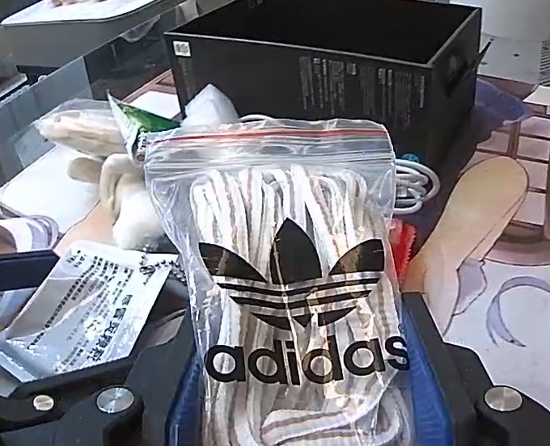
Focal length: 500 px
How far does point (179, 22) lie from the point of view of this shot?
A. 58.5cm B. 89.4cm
A
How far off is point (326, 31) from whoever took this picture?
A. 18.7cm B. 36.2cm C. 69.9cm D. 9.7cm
B
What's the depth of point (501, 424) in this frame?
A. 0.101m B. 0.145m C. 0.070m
C
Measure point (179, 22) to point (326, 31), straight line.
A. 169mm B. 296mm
B
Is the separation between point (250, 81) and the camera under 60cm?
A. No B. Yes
B
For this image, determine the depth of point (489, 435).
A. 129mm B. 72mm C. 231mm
B
